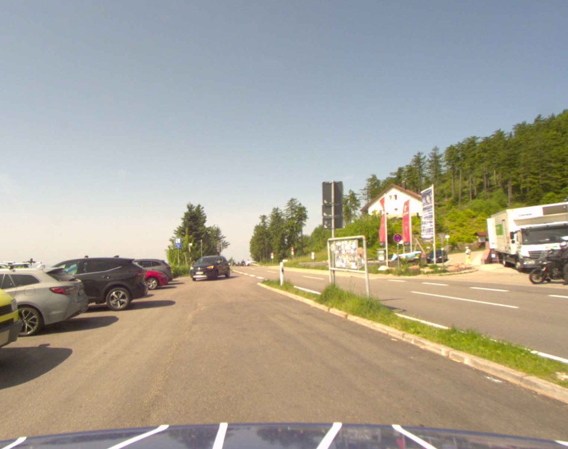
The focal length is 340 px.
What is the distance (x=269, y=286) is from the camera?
15.5 meters

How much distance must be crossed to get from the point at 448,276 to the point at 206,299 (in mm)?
16814

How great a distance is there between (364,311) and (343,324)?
612mm

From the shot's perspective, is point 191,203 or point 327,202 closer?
point 327,202

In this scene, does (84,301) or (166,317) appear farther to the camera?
(166,317)

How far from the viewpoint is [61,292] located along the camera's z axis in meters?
6.32

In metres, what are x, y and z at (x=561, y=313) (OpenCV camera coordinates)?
(6.71, 2.27, 9.60)

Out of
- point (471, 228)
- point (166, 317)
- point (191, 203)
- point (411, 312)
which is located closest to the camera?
point (166, 317)

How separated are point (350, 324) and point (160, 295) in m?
9.22

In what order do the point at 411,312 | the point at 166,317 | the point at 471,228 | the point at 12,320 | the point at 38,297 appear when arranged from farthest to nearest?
the point at 471,228 > the point at 411,312 > the point at 166,317 > the point at 38,297 > the point at 12,320

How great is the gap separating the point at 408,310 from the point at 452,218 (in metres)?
59.8

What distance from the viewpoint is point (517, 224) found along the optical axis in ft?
72.9

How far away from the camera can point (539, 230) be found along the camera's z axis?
2051 centimetres

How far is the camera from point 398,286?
684 inches

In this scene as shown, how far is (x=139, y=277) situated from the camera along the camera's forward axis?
9.26m

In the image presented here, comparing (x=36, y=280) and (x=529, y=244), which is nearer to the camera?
(x=36, y=280)

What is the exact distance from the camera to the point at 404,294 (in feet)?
44.7

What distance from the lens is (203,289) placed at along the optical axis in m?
16.0

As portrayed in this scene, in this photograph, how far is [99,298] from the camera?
342 inches

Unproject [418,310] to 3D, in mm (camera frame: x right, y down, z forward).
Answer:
(3551, 2380, 9837)

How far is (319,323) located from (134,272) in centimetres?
549

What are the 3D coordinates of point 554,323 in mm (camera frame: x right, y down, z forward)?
(5674, 2173, 8287)

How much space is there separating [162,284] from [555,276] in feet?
56.1
